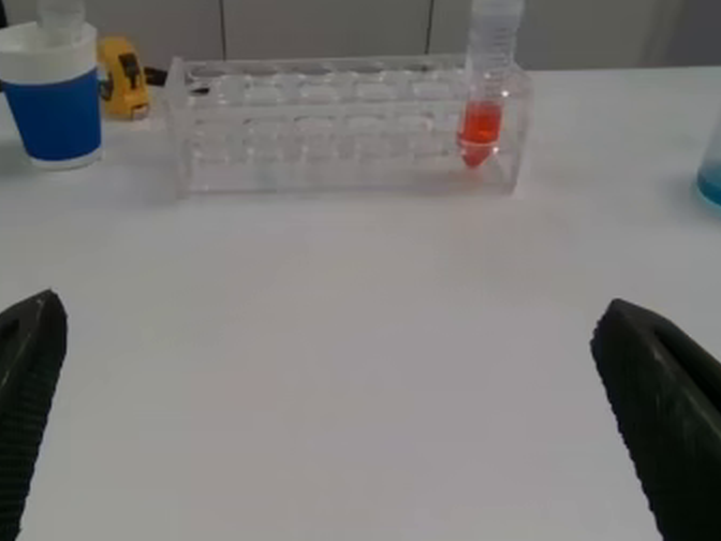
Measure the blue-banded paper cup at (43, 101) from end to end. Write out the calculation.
Physical size ≈ 9.8 cm
Opposite edges: (40, 32), (47, 167)
Apparent size = √((47 − 40)² + (167 − 32)²) = 135 px
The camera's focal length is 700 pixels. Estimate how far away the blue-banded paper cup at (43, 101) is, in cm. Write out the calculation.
Distance from the camera = focal length × physical size ÷ apparent size = 700 × 9.8 ÷ 135 = 50.8 cm
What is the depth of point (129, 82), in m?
0.587
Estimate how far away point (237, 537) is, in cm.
26.4
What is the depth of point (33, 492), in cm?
28.5
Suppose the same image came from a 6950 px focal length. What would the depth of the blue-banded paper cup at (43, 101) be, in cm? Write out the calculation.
Distance from the camera = focal length × physical size ÷ apparent size = 6950 × 9.8 ÷ 135 = 504.5 cm
